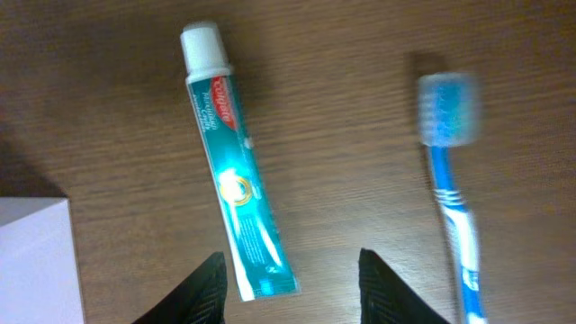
<question>True or false: from the camera, it is false that the blue-and-white toothbrush at (446, 91) is left of the teal toothpaste tube at (265, 275)?</question>
<answer>true</answer>
<question>To move the blue-and-white toothbrush at (446, 91) onto the spot of the teal toothpaste tube at (265, 275) by the shortest path, which way does it go in the image, left or right?</question>
<answer>left</answer>
<question>If a scanner read this picture from top to bottom, which of the teal toothpaste tube at (265, 275) or the blue-and-white toothbrush at (446, 91) would get scanned last?</question>
<answer>the teal toothpaste tube</answer>
